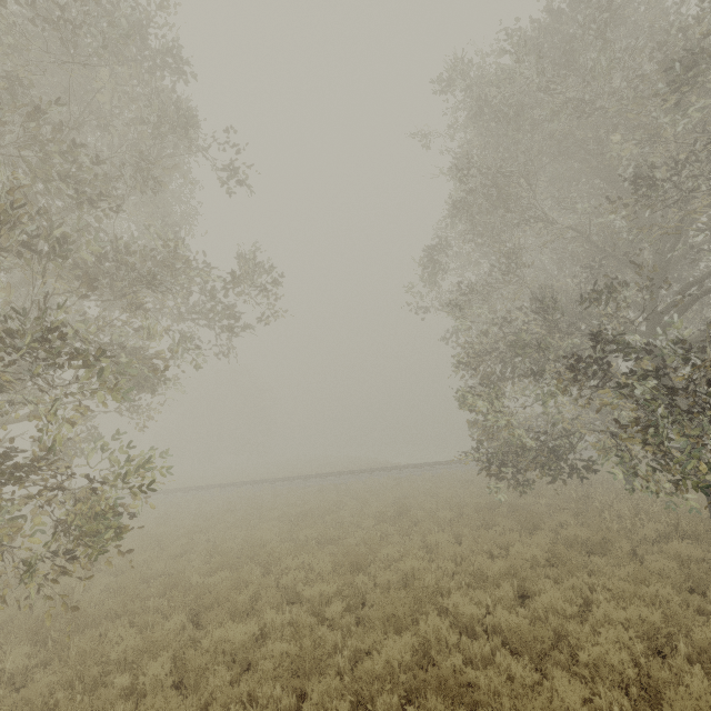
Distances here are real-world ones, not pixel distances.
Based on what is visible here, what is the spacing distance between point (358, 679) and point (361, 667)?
15 centimetres

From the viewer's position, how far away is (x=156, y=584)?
938 cm

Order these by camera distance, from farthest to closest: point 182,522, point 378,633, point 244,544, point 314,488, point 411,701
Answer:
point 314,488
point 182,522
point 244,544
point 378,633
point 411,701

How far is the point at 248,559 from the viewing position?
10.8 metres

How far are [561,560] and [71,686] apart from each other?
9746 mm

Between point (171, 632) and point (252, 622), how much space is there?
4.62 feet

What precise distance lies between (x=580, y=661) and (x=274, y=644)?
4790 millimetres

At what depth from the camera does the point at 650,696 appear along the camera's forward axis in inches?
184

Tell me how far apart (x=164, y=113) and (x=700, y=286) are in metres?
13.9

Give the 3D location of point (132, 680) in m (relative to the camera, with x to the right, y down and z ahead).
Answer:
(-3.50, 5.11, 5.59)

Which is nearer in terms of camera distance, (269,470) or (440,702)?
(440,702)

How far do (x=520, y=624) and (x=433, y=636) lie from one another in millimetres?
1521

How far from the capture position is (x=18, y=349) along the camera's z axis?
15.7 feet

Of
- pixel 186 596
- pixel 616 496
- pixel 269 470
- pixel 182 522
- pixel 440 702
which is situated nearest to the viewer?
pixel 440 702

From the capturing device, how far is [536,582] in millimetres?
7582

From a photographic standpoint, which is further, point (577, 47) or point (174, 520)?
point (174, 520)

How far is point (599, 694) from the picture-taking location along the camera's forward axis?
14.9ft

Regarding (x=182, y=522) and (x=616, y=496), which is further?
(x=182, y=522)

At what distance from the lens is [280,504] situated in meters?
19.5

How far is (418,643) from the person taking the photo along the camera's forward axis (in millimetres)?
5578

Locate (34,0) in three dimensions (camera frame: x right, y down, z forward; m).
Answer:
(-5.09, -5.64, 5.64)

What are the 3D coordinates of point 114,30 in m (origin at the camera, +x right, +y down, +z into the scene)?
(-3.99, -5.40, 5.90)
